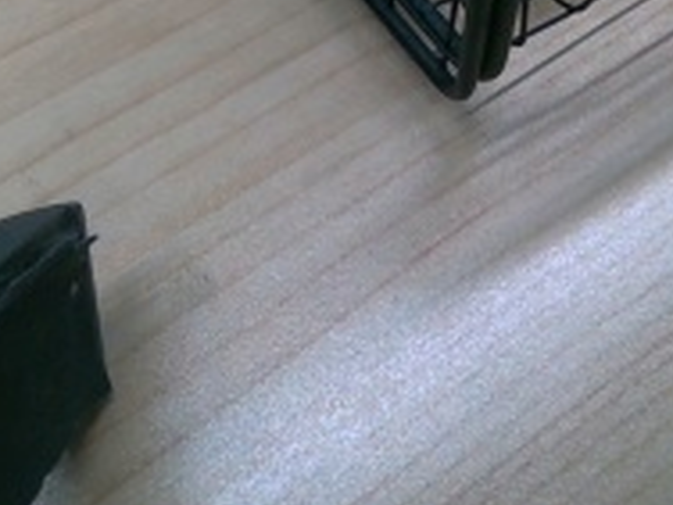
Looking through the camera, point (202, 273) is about 11 cm away.
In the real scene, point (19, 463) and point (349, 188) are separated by 6 cm, point to point.
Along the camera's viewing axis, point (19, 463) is 7 cm out.
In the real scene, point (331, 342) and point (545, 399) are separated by 3 cm, point to point.
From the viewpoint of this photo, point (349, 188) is 11 cm away.
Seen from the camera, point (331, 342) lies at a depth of 10 cm.
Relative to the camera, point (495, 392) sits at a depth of 10 cm.
